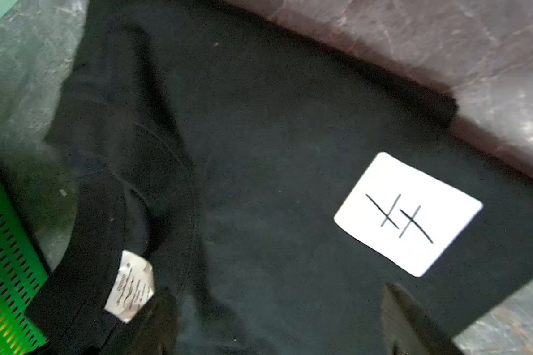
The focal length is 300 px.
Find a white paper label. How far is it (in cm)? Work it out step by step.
Location: (403, 212)
Edge pixels: (358, 181), (451, 242)
Apparent size = sqrt((451 - 358)**2 + (242 - 181)**2) = 111 px
Actual size ~ 5.1 cm
Depth = focal length * actual size / apparent size = 300 * 5.1 / 111 = 13.8 cm
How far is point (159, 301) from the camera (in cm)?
8.5
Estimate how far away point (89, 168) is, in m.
0.18
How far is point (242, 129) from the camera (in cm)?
15.3
